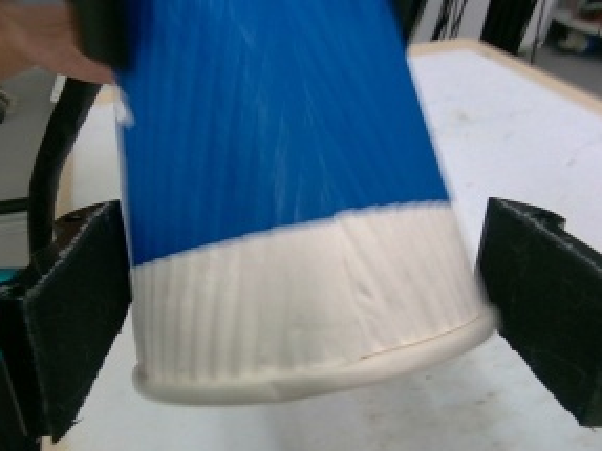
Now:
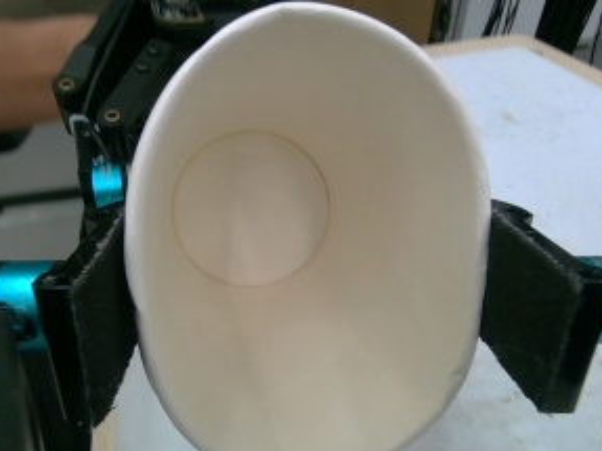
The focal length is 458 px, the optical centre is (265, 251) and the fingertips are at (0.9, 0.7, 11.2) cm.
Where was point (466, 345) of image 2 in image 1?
[480, 339]
